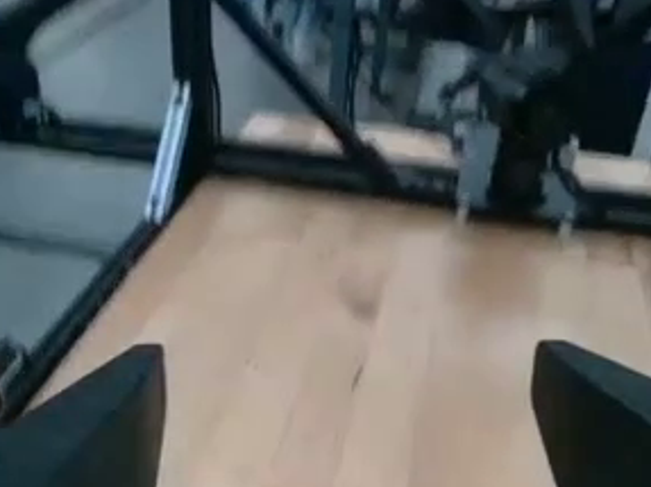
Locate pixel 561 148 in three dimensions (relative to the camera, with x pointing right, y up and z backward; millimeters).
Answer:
(239, 96, -765)

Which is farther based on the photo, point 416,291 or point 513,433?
point 416,291

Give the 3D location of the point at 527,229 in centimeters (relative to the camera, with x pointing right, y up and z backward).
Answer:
(20.5, 1.4, -76.8)

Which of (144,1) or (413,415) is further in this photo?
(144,1)

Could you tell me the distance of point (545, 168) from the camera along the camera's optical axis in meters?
0.767

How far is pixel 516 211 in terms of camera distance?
0.789 meters

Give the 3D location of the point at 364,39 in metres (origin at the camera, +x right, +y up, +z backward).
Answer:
(0.119, 0.647, -2.373)

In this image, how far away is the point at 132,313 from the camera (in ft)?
2.044

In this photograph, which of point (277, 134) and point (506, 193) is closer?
point (506, 193)

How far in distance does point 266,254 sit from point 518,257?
0.243 m

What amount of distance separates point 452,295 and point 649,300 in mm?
180

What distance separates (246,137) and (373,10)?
1286 millimetres

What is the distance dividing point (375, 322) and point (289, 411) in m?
0.125

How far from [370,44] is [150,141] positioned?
63.96 inches

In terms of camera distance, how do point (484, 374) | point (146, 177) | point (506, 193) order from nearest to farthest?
point (484, 374) → point (506, 193) → point (146, 177)

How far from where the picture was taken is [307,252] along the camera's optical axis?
713 millimetres

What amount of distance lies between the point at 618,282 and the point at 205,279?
383mm

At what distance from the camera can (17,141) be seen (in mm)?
919

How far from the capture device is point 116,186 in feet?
2.750

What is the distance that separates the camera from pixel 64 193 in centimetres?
269.0

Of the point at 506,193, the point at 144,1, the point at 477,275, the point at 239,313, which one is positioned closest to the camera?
the point at 239,313

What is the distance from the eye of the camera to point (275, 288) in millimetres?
661

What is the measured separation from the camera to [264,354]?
0.588m
